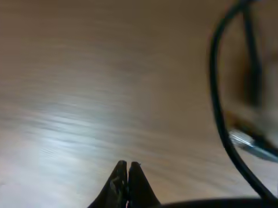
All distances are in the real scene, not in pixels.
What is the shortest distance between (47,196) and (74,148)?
9.6cm

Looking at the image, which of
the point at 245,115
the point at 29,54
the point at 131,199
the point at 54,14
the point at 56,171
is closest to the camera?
the point at 131,199

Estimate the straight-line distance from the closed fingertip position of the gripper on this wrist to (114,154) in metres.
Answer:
0.074

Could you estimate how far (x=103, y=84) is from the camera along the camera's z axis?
0.486 feet

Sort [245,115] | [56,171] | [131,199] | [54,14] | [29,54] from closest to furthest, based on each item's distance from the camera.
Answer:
[131,199] < [245,115] < [54,14] < [29,54] < [56,171]

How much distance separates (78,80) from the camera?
6.13 inches

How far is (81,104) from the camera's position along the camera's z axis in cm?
16.2

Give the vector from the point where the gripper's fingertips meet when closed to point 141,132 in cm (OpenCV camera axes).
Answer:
(0.6, -1.1, 5.4)

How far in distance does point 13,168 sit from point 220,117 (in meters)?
0.251

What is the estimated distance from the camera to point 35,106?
0.602 feet

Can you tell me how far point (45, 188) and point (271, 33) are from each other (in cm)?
25.7

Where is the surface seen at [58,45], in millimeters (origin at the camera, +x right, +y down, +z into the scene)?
(-67, -48, 152)

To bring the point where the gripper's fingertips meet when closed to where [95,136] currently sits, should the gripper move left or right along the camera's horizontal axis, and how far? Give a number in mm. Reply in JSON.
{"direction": "left", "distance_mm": 35}

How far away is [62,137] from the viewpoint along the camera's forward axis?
183 millimetres

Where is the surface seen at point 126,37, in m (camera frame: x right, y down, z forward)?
(-0.009, -0.046, 0.130)

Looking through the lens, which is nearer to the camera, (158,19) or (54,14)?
(158,19)

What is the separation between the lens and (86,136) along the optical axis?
0.561 ft

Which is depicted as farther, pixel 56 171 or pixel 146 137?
pixel 56 171

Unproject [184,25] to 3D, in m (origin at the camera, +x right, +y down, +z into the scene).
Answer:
(0.028, -0.048, 0.115)

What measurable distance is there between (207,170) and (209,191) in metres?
0.019

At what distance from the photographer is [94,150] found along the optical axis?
6.80 inches

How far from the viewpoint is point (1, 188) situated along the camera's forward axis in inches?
10.29

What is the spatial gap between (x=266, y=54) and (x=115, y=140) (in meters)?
0.120

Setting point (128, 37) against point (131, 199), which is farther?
point (128, 37)

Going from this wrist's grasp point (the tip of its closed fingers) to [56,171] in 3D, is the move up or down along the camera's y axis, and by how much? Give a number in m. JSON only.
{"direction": "down", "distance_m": 0.041}

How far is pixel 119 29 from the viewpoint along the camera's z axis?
130 millimetres

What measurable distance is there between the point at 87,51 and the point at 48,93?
0.199 ft
